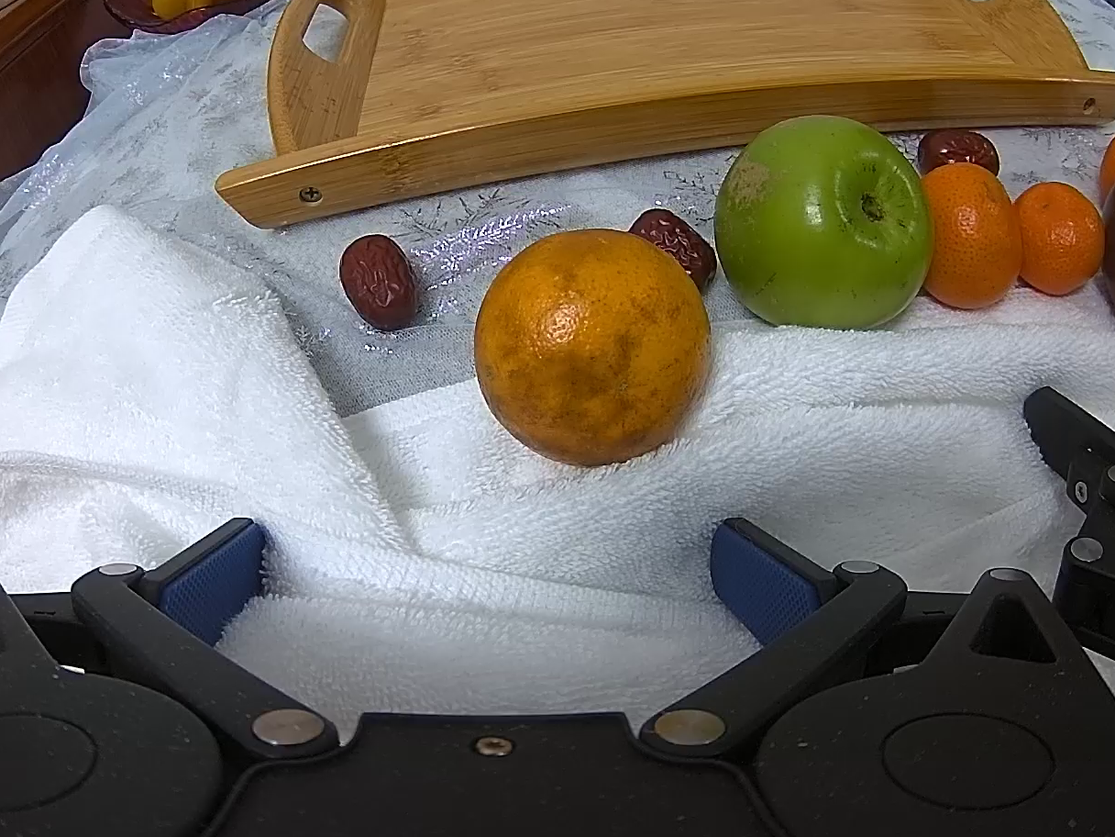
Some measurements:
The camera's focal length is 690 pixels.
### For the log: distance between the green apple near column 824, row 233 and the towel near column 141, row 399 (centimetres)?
Roughly 17.9 cm in a straight line.

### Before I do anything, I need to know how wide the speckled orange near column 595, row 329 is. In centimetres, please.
Around 5.0 cm, I'd say.

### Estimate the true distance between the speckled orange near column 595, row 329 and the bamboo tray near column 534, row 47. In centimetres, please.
It comes to 19.3 cm.

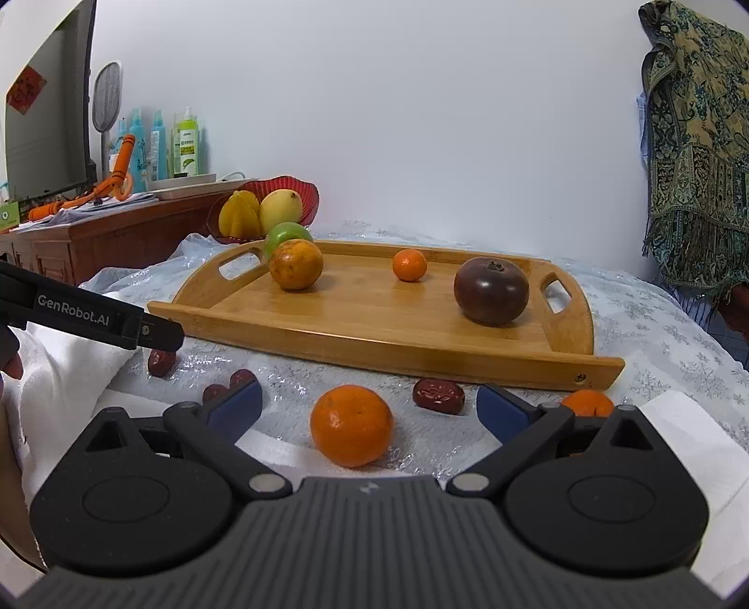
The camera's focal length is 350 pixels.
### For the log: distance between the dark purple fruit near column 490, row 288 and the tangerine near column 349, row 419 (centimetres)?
Roughly 16.2 cm in a straight line.

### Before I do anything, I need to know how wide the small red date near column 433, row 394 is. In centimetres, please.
Around 1.9 cm, I'd say.

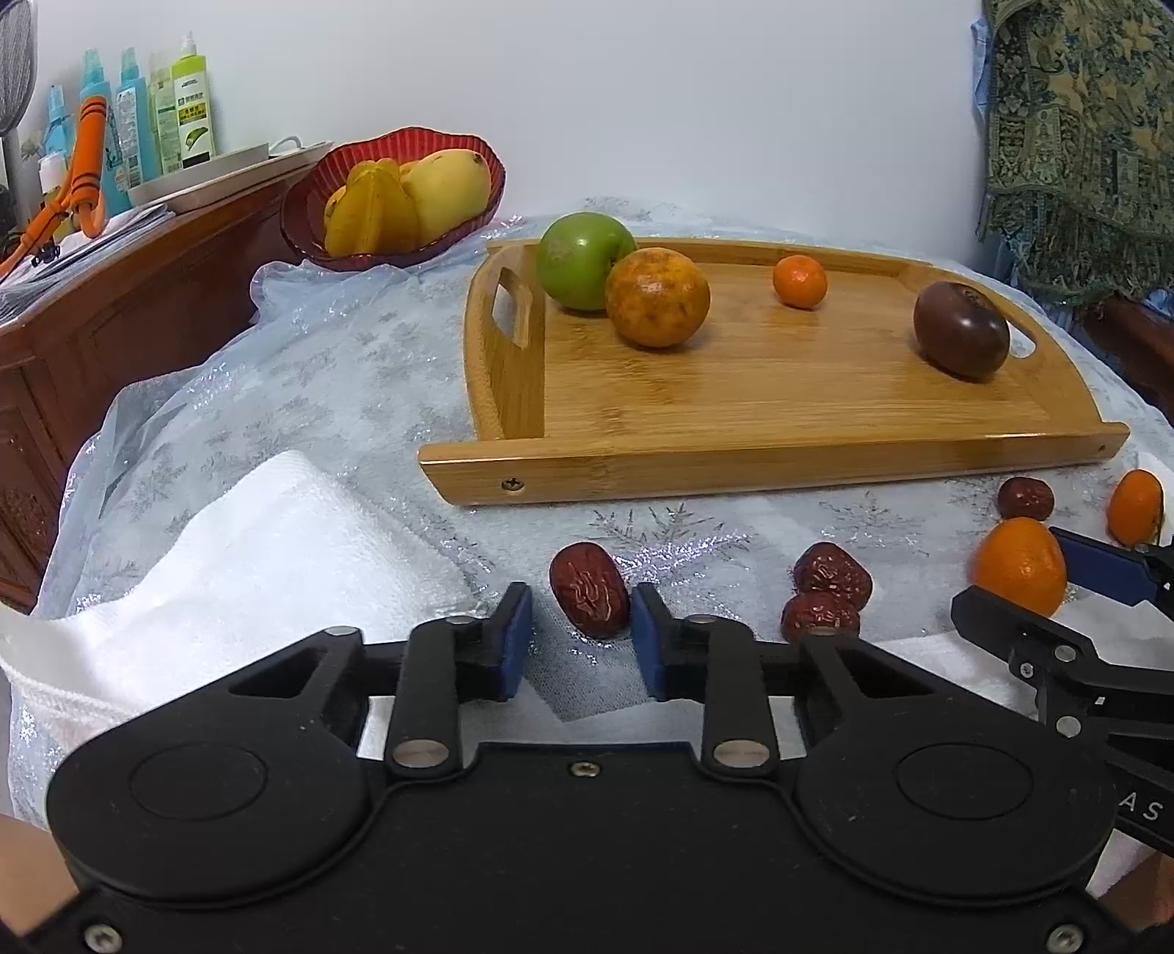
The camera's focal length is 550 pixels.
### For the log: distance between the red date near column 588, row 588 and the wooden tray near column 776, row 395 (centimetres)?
Roughly 14.2 cm in a straight line.

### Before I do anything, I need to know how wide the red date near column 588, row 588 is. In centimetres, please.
Around 2.0 cm, I'd say.

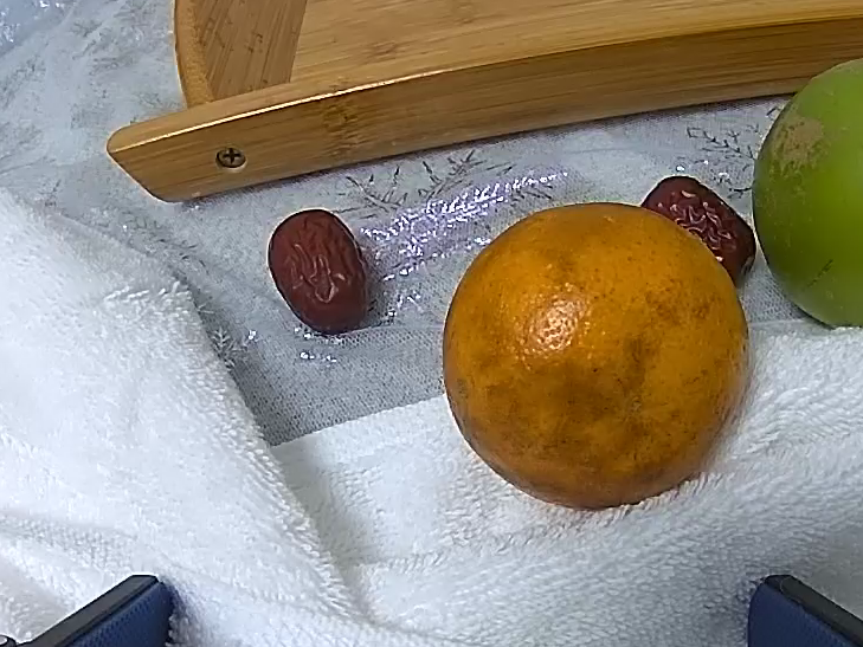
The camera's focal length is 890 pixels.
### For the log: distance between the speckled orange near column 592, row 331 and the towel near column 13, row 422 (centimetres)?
Roughly 12.2 cm in a straight line.

